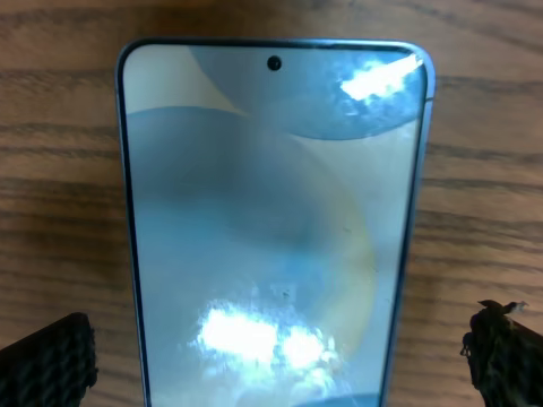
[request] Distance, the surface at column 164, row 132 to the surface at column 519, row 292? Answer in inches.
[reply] Looks like 5in.
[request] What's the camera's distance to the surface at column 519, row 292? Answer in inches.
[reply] 5in.
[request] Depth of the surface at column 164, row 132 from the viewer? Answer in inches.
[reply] 4in from the camera.
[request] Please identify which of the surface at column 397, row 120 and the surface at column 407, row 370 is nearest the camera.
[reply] That would be the surface at column 397, row 120.
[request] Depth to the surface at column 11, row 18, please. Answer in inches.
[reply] The camera is 4in from the surface at column 11, row 18.
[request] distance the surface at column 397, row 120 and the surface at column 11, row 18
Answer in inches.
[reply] The distance is about 4in.
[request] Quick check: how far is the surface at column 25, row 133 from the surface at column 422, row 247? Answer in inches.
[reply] About 5in.
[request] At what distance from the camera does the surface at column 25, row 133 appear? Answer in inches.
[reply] Maybe 4in.
